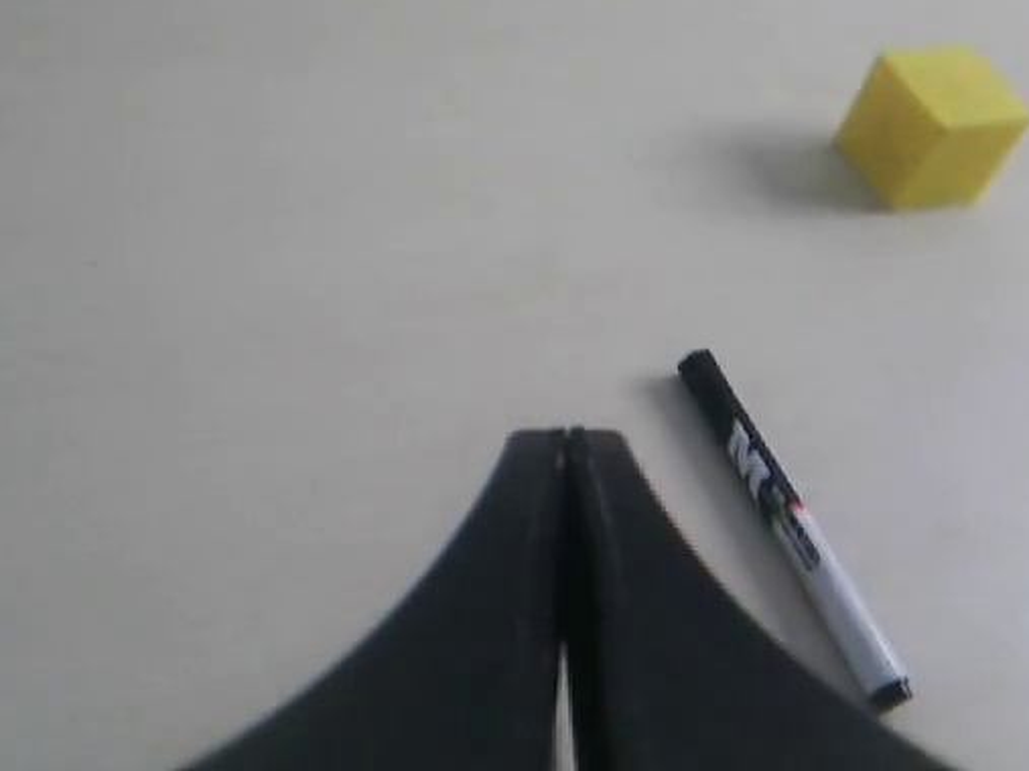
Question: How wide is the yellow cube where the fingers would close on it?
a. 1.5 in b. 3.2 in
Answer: b.

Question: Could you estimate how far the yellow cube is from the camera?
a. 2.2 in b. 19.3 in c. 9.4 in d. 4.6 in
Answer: b.

